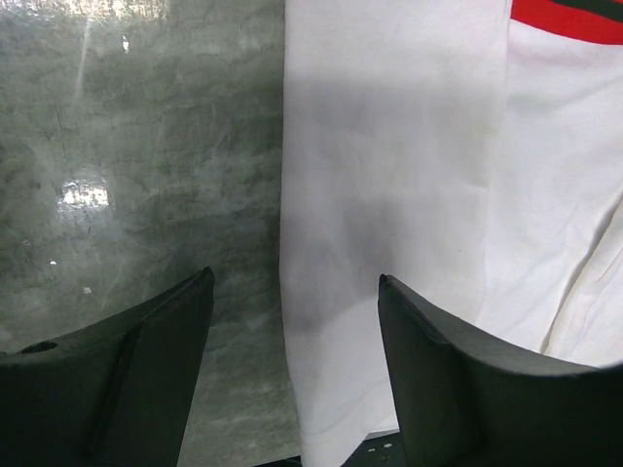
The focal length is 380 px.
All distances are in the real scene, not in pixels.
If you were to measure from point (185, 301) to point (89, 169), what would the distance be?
5.8 cm

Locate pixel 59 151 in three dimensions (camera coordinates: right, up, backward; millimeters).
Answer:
(-83, 28, -126)

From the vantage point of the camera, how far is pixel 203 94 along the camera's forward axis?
5.20 inches

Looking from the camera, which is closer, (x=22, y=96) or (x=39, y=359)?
(x=39, y=359)

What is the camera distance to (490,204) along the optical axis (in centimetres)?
18.6

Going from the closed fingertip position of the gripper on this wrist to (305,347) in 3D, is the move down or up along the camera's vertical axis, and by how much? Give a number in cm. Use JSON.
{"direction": "down", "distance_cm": 3.6}

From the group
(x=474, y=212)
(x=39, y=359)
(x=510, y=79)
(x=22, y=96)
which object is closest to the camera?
(x=39, y=359)

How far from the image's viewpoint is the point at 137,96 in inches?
4.98

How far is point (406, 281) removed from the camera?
7.43 inches

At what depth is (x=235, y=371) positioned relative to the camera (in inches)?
7.04

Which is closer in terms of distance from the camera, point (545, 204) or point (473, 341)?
point (473, 341)

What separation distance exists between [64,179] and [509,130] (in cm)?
18.4

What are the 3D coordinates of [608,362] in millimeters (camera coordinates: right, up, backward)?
(205, -87, -259)

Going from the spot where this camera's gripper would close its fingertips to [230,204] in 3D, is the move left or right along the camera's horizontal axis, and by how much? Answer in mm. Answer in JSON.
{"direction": "left", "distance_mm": 25}

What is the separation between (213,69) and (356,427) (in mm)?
188

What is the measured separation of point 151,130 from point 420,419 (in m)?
0.122

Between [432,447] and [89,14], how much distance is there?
0.152 m

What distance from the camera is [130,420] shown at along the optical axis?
84 millimetres

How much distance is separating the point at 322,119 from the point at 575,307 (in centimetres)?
20.3

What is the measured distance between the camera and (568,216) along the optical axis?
0.205 metres

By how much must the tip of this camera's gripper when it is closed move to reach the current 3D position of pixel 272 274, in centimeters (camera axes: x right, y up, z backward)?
(-1.1, 0.1, -1.7)

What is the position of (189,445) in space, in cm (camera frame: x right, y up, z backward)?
(-6.0, -10.4, -18.7)

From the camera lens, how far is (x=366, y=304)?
186 mm

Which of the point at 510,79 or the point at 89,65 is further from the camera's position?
the point at 510,79

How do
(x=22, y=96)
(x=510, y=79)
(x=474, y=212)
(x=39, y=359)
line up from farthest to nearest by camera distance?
(x=474, y=212) > (x=510, y=79) > (x=22, y=96) > (x=39, y=359)

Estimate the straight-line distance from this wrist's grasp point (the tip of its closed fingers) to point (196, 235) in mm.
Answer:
43

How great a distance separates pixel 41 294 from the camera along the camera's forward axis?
141 millimetres
